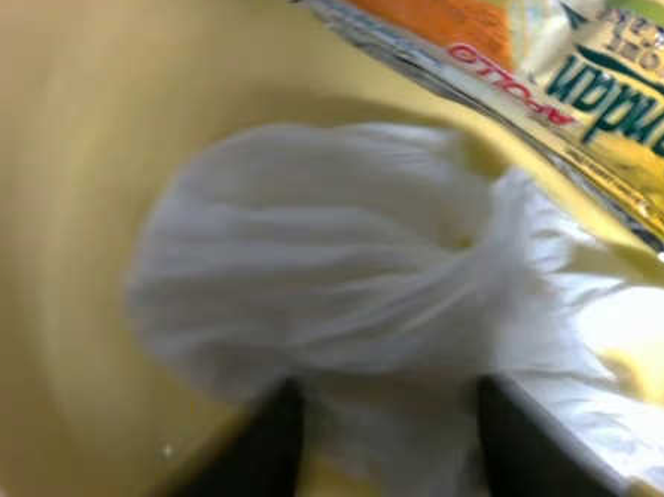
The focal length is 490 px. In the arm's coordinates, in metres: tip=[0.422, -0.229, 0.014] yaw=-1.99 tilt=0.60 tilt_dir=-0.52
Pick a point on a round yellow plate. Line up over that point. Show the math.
Round yellow plate: at (124, 58)
Spot straight below the gripper: (379, 400)
Gap right in the image ≈ -0.060 m
Gap up in the image ≈ 0.075 m
Image right, in the arm's axes = (cos(yaw), sin(yaw)) = (cos(-1.99), sin(-1.99)) = (-0.407, -0.913)
Image up, in the arm's axes = (-sin(yaw), cos(yaw)) = (0.913, -0.407)
Move = gap right × image right + gap up × image up = -0.060 × (-0.407, -0.913) + 0.075 × (0.913, -0.407) = (0.093, 0.024) m
Goal = tip + move = (0.422, -0.229) + (0.093, 0.024) = (0.515, -0.205) m
Distance to move = √(0.093² + 0.024²) = 0.096 m
Lined up to begin with (within 0.02 m)? 0.096 ≥ 0.02, so no
